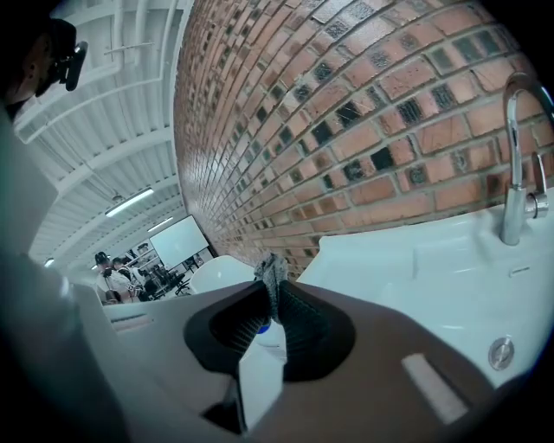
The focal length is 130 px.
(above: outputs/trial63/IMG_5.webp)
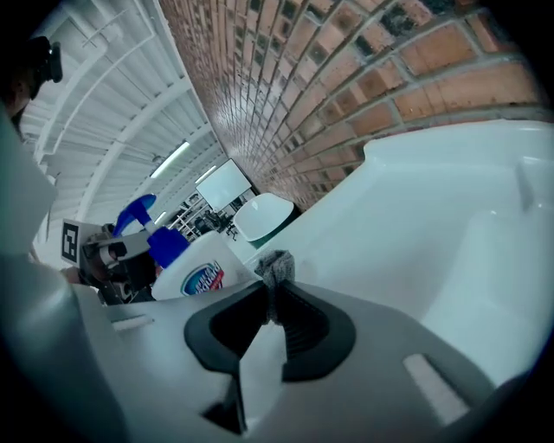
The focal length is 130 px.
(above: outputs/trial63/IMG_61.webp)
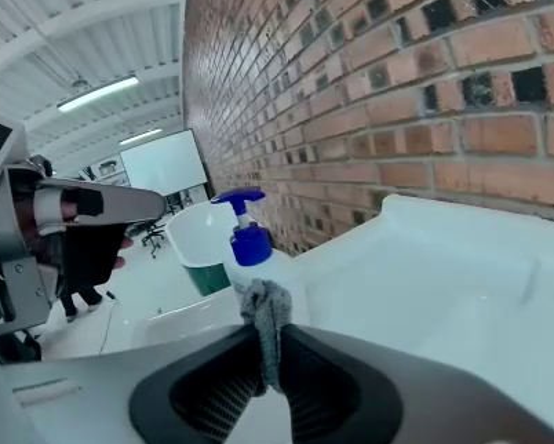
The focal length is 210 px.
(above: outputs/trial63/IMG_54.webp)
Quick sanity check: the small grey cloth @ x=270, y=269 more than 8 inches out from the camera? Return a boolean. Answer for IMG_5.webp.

False

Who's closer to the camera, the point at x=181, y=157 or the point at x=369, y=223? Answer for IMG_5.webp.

The point at x=369, y=223.

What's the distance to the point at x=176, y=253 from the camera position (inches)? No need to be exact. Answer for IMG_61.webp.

3 inches.

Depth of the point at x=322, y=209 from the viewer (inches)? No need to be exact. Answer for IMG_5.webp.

15 inches.

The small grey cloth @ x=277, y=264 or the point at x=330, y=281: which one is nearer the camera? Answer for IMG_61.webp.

The small grey cloth @ x=277, y=264.

